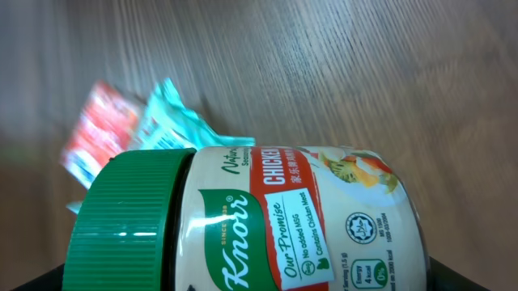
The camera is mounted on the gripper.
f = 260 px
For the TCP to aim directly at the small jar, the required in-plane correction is 1 millimetre right and 32 millimetres up.
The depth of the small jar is 59 millimetres.
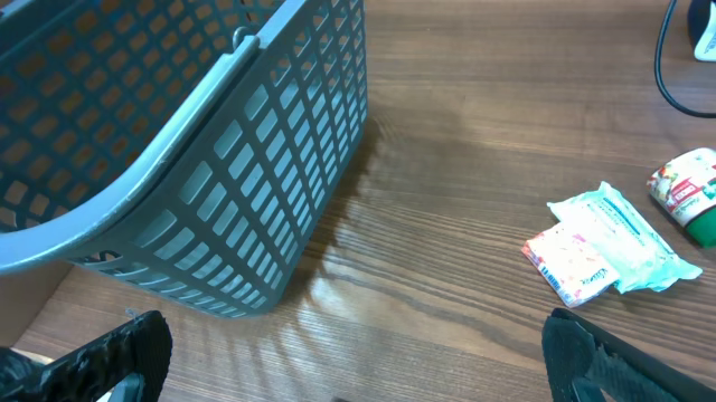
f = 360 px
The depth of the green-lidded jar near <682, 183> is 359 millimetres.
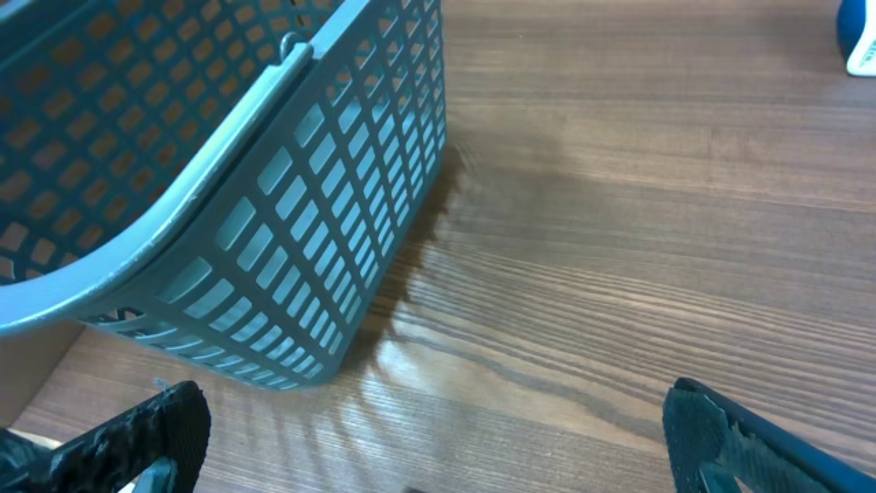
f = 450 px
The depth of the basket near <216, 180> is 179 millimetres.
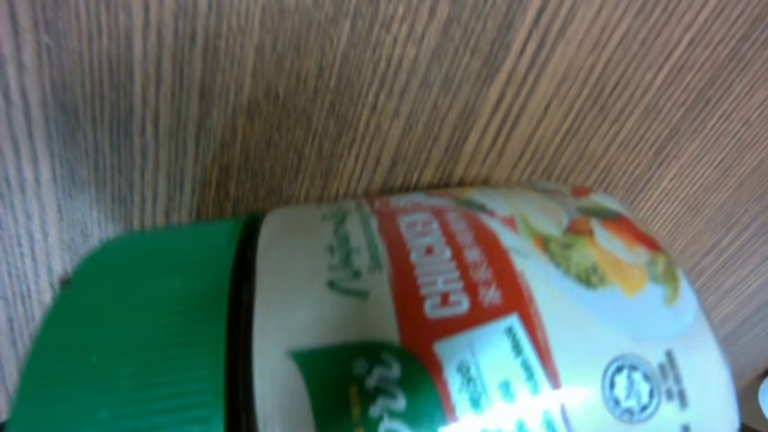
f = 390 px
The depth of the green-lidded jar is 61 millimetres.
